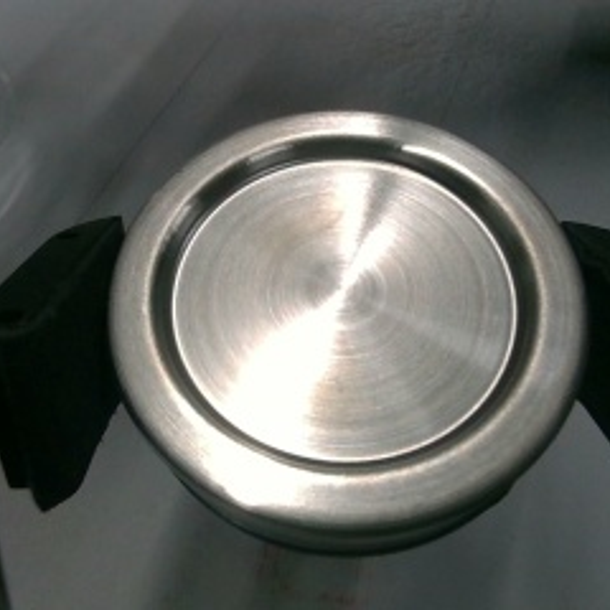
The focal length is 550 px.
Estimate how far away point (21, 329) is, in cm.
7.0
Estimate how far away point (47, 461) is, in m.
0.08
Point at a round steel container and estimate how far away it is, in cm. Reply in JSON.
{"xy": [346, 324], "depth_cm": 8.3}
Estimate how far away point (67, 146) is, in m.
0.19
